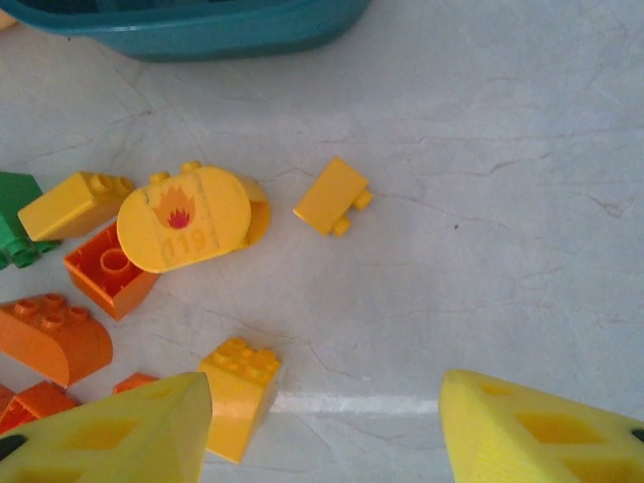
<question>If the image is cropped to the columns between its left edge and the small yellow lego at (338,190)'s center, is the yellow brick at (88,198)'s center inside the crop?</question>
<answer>yes</answer>
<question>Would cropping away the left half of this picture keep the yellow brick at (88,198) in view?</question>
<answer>no</answer>
